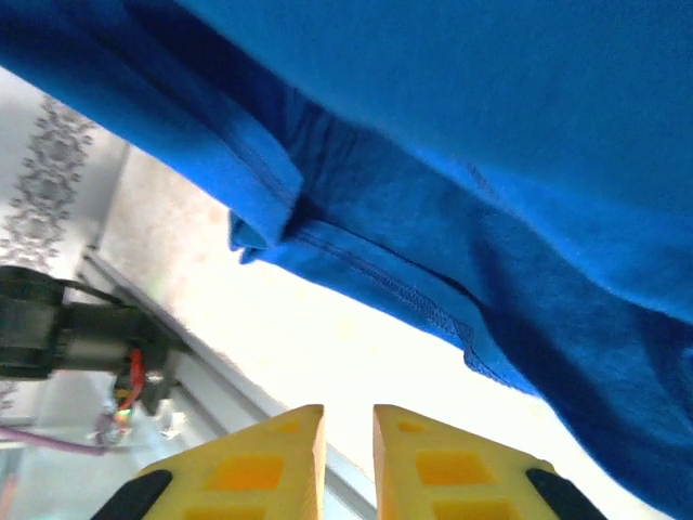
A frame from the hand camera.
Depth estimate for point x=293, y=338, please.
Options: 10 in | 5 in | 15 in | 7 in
10 in
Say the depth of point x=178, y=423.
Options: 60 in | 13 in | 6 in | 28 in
13 in
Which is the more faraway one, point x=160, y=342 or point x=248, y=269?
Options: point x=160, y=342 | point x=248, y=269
point x=160, y=342
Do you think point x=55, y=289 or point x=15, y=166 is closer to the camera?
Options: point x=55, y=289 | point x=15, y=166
point x=55, y=289
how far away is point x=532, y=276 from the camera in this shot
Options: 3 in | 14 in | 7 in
7 in
